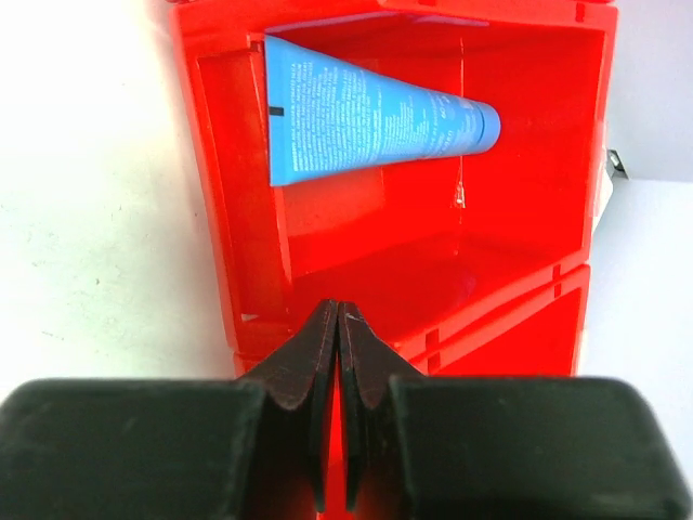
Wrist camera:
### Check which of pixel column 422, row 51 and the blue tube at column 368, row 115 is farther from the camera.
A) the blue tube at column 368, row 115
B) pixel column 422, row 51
B

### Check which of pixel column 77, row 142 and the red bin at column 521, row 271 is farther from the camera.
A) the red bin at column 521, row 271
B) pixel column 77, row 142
A

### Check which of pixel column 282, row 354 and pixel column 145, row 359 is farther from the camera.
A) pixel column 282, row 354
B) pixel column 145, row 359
B

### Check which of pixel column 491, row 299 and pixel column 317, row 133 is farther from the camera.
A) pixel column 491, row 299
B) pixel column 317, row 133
A

